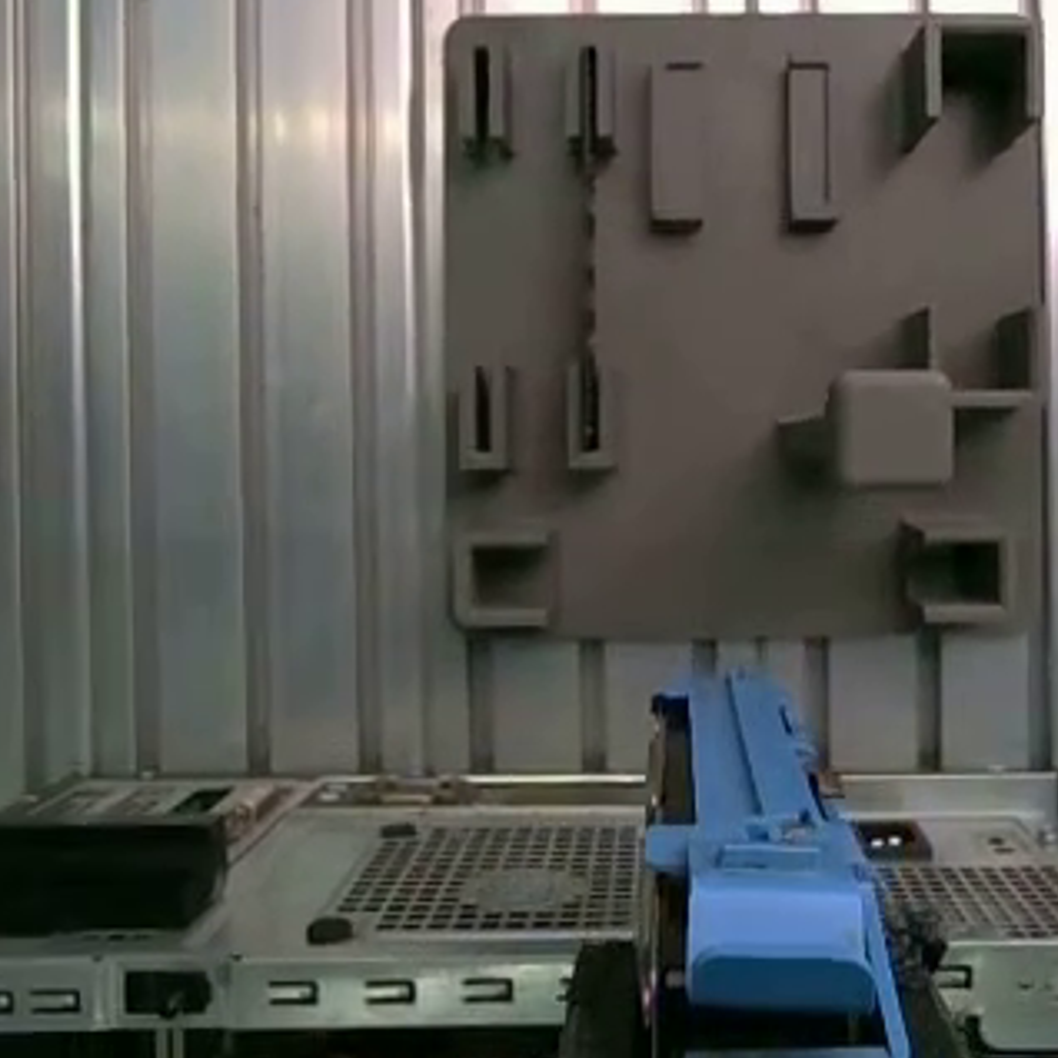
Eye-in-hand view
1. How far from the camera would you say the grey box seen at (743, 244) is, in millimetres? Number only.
454
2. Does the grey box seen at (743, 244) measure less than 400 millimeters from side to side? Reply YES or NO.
YES
